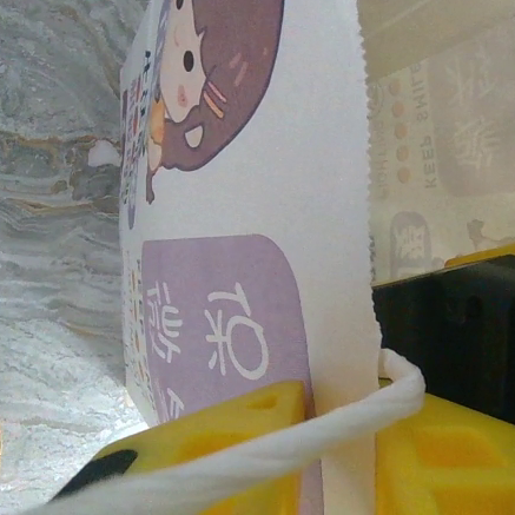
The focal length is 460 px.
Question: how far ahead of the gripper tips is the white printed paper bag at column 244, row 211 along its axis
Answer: About 2.6 centimetres.

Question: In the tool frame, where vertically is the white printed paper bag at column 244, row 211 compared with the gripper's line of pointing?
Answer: Up: 3.2 centimetres.

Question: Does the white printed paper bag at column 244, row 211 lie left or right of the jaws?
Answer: Left.

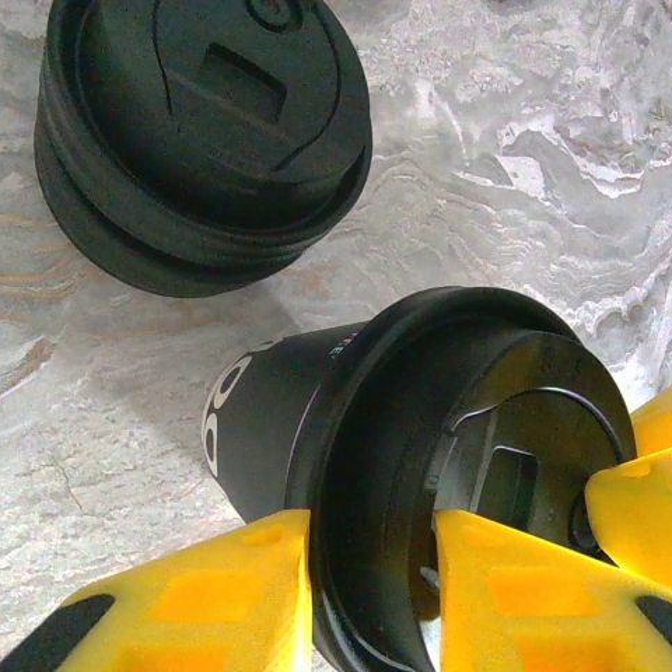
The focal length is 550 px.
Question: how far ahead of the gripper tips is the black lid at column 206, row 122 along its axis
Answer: About 6.5 centimetres.

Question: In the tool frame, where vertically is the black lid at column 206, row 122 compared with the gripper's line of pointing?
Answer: Up: 6.2 centimetres.

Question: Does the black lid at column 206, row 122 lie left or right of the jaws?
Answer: Left.

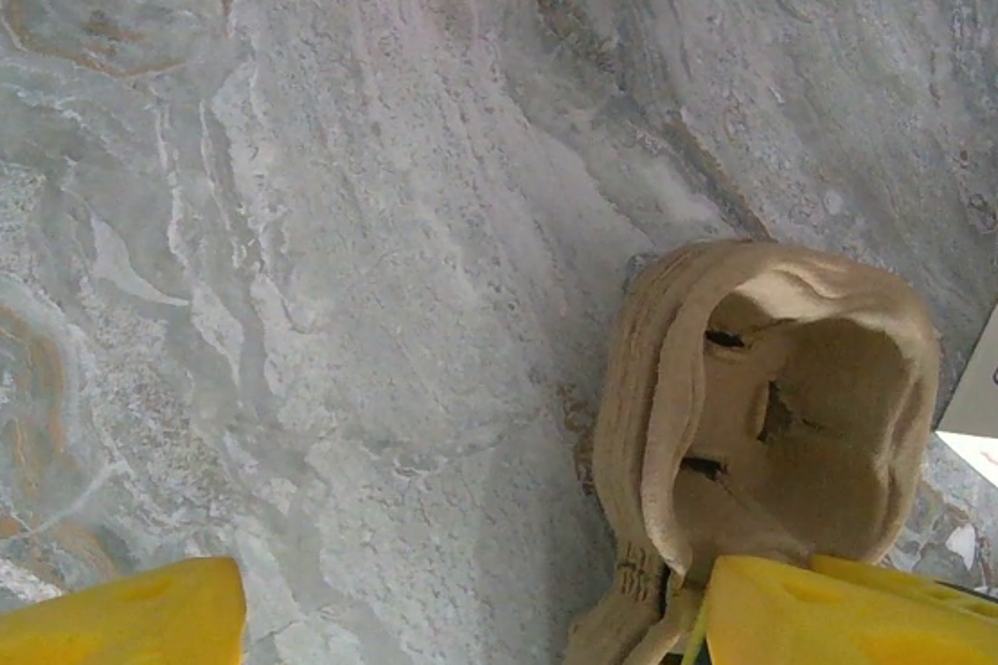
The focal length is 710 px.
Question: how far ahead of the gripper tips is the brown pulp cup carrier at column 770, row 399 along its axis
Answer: About 15.9 centimetres.

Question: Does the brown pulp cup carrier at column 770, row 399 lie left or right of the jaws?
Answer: Right.

